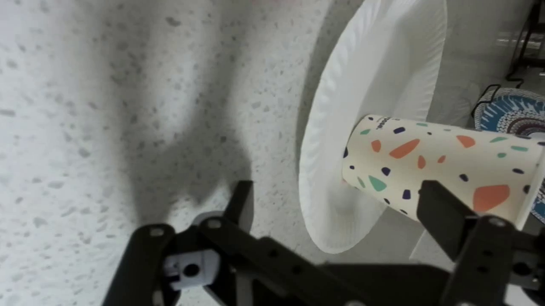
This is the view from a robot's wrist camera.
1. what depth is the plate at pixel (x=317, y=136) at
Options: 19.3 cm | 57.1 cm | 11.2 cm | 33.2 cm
19.3 cm
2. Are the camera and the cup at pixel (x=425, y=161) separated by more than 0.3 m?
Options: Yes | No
No
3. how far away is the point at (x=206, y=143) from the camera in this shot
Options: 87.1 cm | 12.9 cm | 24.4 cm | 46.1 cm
12.9 cm
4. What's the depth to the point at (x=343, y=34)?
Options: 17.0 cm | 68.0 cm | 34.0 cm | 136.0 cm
17.0 cm
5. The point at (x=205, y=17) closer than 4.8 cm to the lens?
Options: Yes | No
No
